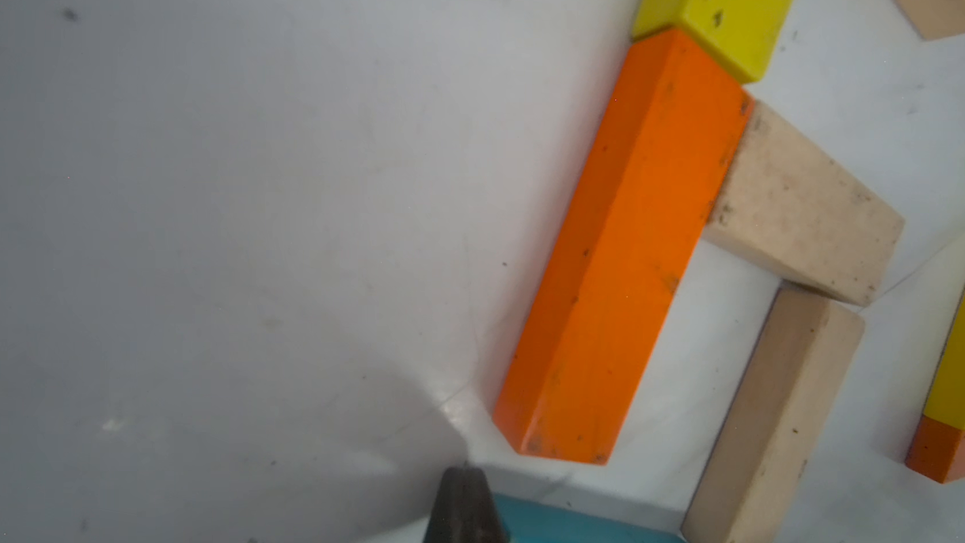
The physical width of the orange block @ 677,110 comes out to 30 mm.
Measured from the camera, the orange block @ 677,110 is 79 mm away.
